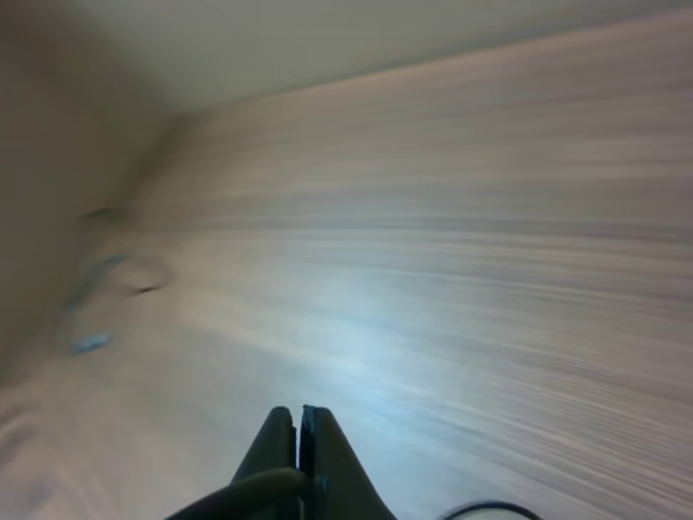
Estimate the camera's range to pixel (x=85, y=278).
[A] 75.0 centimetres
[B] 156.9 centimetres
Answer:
A
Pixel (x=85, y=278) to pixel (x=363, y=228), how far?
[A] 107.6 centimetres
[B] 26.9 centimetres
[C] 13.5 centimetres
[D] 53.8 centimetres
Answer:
D
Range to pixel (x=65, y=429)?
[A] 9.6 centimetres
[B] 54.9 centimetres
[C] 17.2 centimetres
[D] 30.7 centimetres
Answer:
B
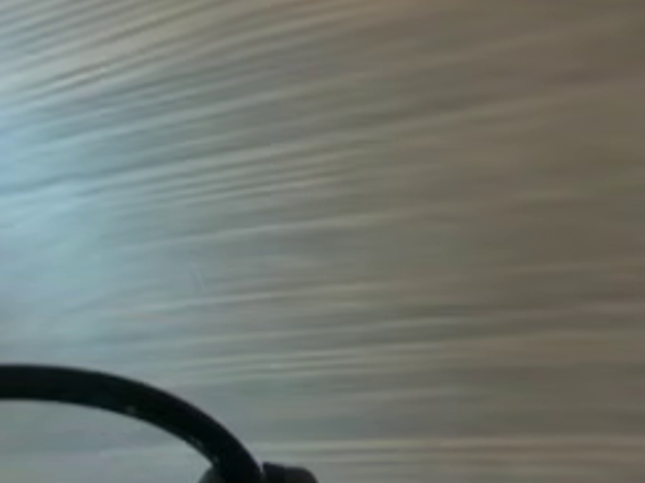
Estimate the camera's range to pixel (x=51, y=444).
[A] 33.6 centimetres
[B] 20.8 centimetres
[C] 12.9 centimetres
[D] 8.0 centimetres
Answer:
B
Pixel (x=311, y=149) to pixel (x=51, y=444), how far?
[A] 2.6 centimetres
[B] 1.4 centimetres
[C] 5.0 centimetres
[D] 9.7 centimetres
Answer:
D
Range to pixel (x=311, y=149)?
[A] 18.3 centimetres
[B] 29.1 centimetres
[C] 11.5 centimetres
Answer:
A
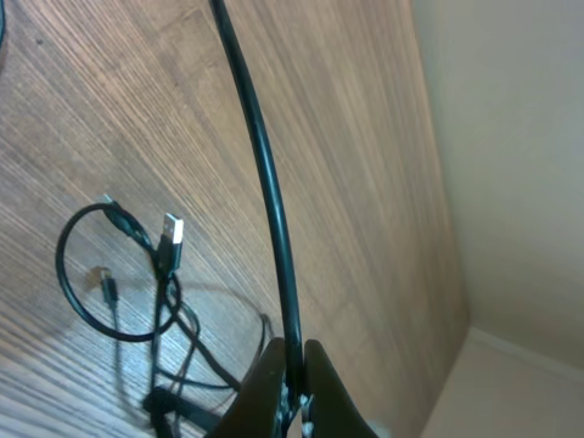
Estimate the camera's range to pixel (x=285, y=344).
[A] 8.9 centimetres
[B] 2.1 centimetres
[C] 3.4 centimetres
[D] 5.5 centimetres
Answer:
A
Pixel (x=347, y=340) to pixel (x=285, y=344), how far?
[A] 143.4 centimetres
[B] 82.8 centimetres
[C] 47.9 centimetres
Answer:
C
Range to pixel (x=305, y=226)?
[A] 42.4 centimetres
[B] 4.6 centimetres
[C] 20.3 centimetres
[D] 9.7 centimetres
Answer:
A
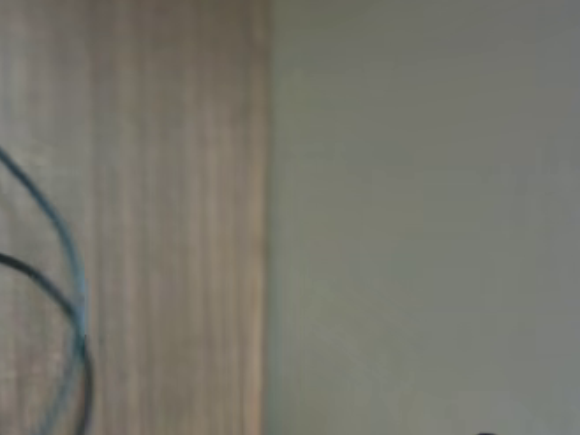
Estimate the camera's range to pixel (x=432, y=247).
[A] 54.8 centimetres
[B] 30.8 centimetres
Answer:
B
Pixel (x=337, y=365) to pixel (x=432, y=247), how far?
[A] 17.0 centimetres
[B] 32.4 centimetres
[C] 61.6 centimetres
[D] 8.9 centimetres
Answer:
D
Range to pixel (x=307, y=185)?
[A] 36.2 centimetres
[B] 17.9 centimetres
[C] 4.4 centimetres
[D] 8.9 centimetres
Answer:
A
